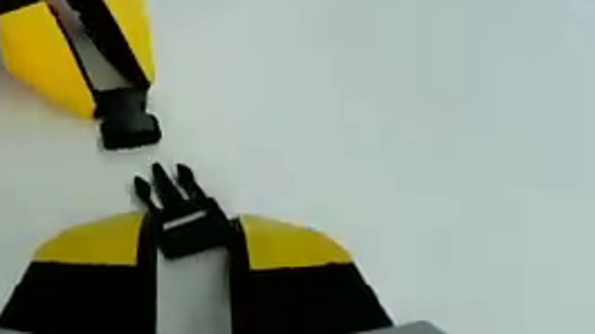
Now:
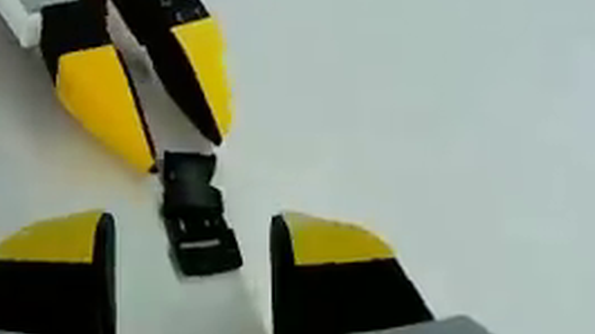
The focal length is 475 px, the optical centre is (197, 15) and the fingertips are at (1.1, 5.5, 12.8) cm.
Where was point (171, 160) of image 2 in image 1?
[104, 97]
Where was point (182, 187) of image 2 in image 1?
[119, 118]
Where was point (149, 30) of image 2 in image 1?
out of view
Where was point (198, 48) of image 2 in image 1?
out of view
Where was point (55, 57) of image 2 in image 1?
out of view
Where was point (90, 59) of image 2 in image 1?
[23, 16]
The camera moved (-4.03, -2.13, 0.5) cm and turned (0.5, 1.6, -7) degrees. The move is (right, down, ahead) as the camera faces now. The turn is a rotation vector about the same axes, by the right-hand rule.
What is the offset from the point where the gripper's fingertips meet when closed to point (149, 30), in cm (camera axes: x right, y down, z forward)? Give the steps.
Same point in image 1: out of view, so can't triangulate
Depth by eye ≈ 20.3 cm
Right of the camera = (x - centre x) * depth / focal length = (149 - 197) * 20.3 / 475 = -2.1 cm
Down from the camera = (y - centre y) * depth / focal length = (30 - 15) * 20.3 / 475 = 0.6 cm
From the fingertips = (right, down, depth) - fingertips = (-2.1, 0.6, 20.3) - (1.1, 5.5, 12.8) = (-3.2, -4.9, 7.5) cm
Would closing now pinch that exact spot? no
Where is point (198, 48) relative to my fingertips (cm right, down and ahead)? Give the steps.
Same point in image 1: out of view, so can't triangulate
Depth by eye ≈ 19.0 cm
Right of the camera = (x - centre x) * depth / focal length = (198 - 197) * 19.0 / 475 = 0.0 cm
Down from the camera = (y - centre y) * depth / focal length = (48 - 15) * 19.0 / 475 = 1.3 cm
From the fingertips = (right, down, depth) - fingertips = (0.0, 1.3, 19.0) - (1.1, 5.5, 12.8) = (-1.1, -4.2, 6.2) cm
Would closing now pinch that exact spot? no
